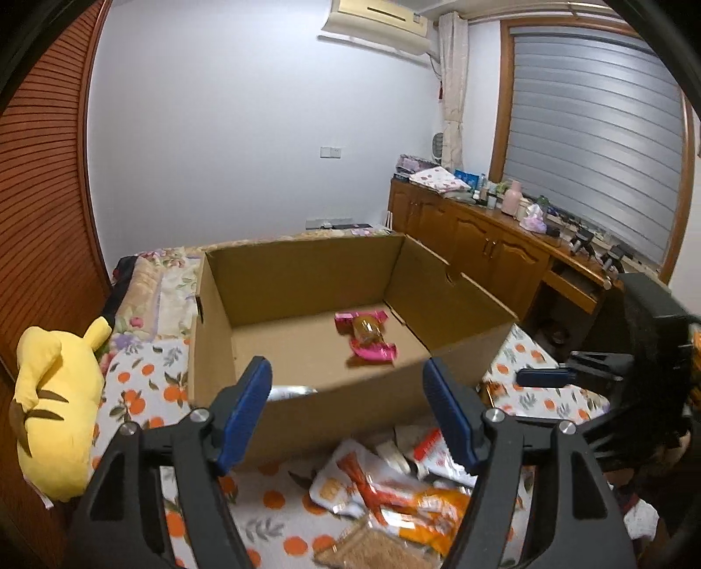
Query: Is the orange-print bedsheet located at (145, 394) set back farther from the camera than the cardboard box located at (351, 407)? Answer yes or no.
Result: yes
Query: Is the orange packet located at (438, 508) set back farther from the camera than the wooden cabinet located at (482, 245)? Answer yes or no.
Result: no
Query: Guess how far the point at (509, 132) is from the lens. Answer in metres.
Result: 1.492 metres
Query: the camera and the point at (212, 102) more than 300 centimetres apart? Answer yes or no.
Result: no
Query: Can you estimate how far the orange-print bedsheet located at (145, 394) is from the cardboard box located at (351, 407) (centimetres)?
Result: 26.3 centimetres
